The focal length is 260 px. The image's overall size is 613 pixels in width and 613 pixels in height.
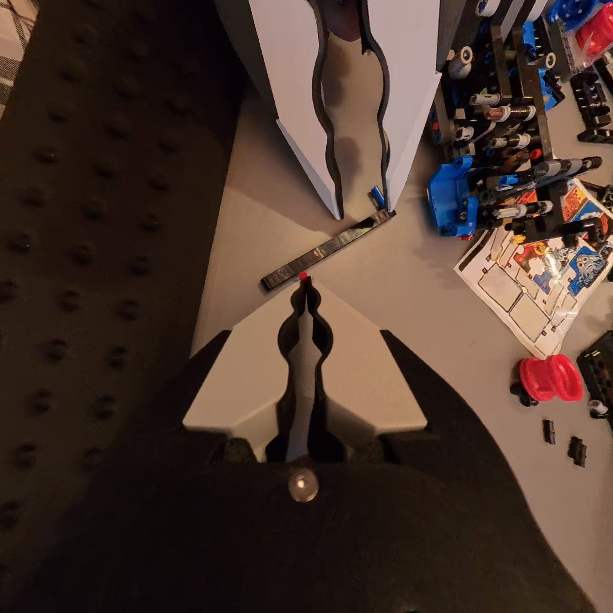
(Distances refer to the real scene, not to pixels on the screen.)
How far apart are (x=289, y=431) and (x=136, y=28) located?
0.748 feet

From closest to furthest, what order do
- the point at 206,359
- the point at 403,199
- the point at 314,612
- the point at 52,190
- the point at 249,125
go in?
the point at 314,612
the point at 206,359
the point at 52,190
the point at 249,125
the point at 403,199

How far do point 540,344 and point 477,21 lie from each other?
8.45 inches

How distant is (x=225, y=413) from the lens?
6.6 centimetres

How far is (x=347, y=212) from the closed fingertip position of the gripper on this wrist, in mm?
59

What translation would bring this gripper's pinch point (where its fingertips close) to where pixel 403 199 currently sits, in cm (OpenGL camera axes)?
(6.9, 6.1, -3.1)

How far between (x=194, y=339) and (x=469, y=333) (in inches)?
7.24

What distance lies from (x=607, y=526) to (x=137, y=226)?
0.377 meters

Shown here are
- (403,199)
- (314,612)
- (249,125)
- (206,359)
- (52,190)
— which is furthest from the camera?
(403,199)

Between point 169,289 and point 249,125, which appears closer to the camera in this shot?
point 169,289

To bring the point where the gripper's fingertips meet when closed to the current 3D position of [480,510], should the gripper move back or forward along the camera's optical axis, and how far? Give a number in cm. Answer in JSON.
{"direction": "back", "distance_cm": 10.3}

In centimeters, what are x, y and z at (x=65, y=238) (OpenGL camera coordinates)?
(-10.8, 3.1, -11.6)

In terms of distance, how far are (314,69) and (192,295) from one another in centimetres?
11.7

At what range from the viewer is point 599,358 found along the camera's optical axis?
20.4 cm

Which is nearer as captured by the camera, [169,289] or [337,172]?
[169,289]

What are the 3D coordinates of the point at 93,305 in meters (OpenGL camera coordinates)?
(-0.096, 0.000, -0.116)

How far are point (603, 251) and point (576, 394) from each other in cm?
13.3

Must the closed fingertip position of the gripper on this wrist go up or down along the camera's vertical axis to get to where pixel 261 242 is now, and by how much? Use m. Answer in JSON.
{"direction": "up", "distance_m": 0.024}

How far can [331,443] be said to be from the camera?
0.153 m

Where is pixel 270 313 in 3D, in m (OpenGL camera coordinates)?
(-0.014, -0.003, -0.103)

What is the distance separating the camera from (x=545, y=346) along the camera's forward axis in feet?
0.647

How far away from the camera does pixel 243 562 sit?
0.132 ft

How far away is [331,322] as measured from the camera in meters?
0.099

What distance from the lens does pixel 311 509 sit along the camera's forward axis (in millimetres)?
46

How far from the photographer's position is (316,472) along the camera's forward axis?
0.170ft

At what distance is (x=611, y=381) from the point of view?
20.0 cm

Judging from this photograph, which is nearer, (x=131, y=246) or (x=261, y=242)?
(x=131, y=246)
